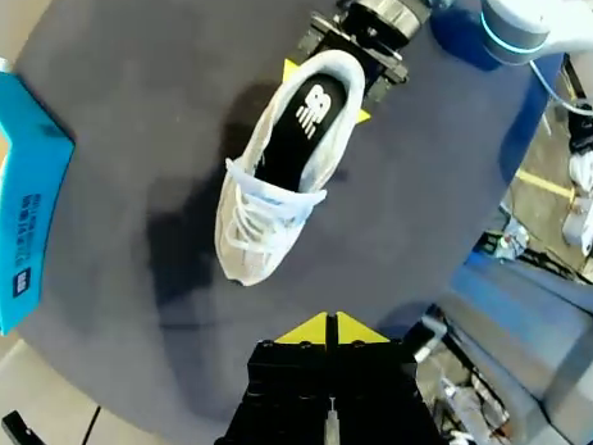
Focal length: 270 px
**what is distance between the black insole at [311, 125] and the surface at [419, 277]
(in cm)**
It comes to 29.4 cm.

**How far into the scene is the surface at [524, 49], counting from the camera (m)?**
I'd estimate 0.197 m.

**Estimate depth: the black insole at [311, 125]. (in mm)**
Close to 299 mm.

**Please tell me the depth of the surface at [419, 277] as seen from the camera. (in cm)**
Its depth is about 40.5 cm.

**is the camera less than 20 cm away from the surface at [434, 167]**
Nope

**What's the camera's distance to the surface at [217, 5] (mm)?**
Around 279 mm.

